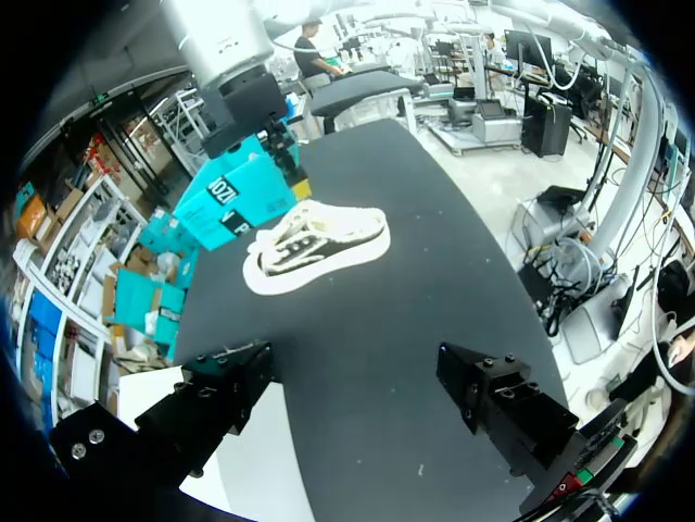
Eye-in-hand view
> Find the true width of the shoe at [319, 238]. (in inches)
About 4.7 in
